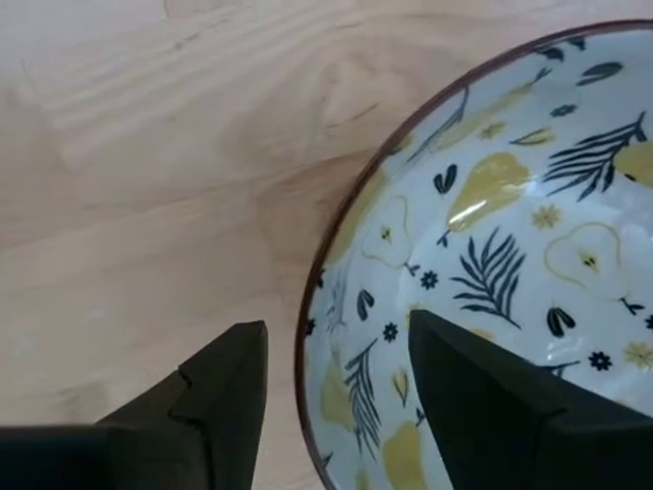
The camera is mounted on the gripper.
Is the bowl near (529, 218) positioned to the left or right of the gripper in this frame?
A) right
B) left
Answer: A) right
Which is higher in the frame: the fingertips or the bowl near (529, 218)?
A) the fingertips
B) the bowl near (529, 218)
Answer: B) the bowl near (529, 218)
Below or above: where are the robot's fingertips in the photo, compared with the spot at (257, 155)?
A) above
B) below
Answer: B) below
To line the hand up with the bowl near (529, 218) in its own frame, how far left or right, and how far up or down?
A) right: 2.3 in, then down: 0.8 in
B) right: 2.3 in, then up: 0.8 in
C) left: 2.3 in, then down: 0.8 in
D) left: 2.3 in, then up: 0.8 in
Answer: B) right: 2.3 in, then up: 0.8 in
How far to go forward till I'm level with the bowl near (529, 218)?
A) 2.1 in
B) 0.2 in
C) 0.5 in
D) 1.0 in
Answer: D) 1.0 in
